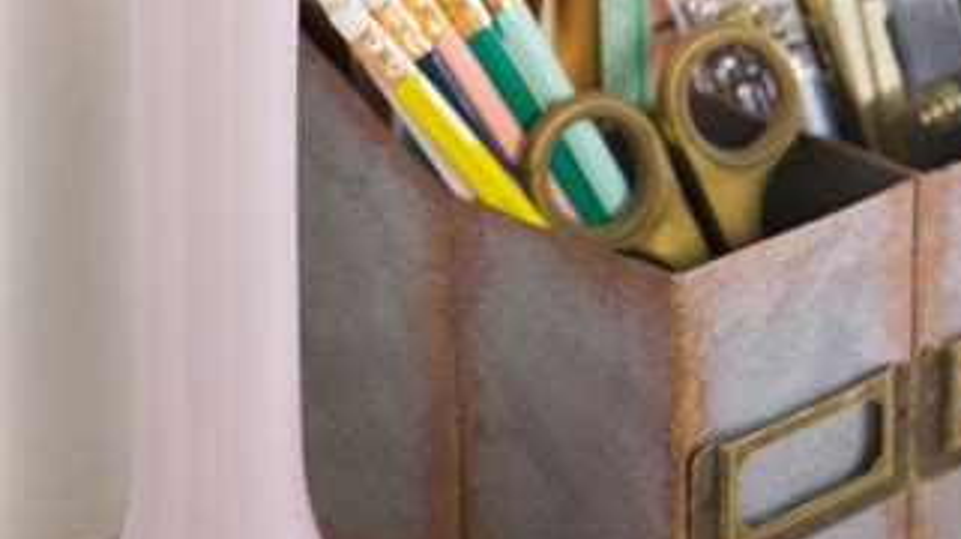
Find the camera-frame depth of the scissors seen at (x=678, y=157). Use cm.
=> roughly 143 cm
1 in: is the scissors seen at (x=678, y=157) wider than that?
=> yes
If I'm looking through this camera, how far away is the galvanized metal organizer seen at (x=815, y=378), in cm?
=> roughly 141 cm
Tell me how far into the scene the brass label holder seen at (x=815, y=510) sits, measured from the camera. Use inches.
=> roughly 56 in
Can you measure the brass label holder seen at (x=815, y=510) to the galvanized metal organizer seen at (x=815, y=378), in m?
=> roughly 0.04 m
